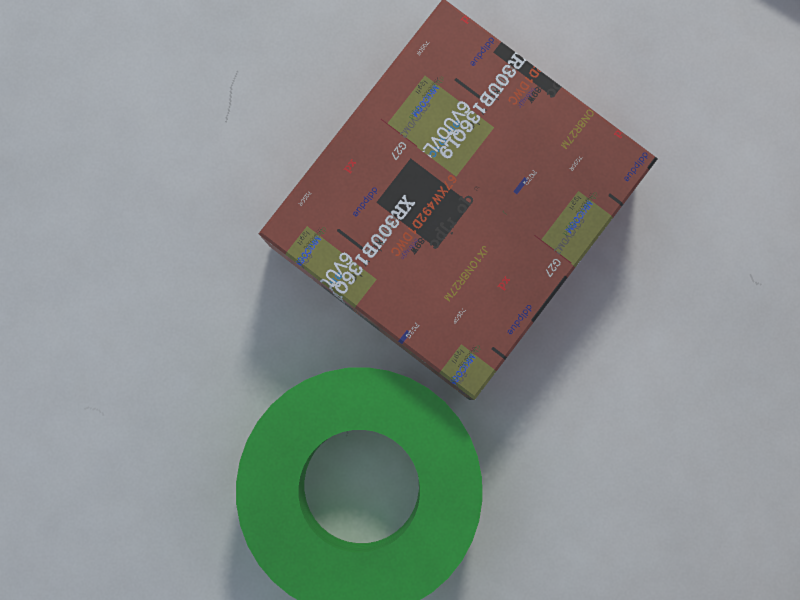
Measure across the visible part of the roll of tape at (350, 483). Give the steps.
Real size ≈ 6.4 cm
Edge pixels: (236, 483), (481, 483)
Size in the image = 481 - 236 = 245 px
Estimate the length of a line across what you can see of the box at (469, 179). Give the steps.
Real size ≈ 8.0 cm
Edge pixels: (364, 319), (548, 77)
Size in the image = sqrt((548 - 364)^2 + (319 - 77)^2) = 304 px
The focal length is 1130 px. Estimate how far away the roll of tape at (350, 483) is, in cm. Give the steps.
Depth = focal length * real size / size in the image = 1130 * 6.4 / 245 = 29.5 cm
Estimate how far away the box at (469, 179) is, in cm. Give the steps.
Depth = focal length * real size / size in the image = 1130 * 8.0 / 304 = 29.7 cm
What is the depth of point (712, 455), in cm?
31.7
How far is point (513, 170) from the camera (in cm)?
29.5
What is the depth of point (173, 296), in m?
0.321
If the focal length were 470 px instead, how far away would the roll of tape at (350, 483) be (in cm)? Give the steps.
Depth = focal length * real size / size in the image = 470 * 6.4 / 245 = 12.3 cm
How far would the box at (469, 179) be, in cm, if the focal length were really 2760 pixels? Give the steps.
Depth = focal length * real size / size in the image = 2760 * 8.0 / 304 = 72.6 cm
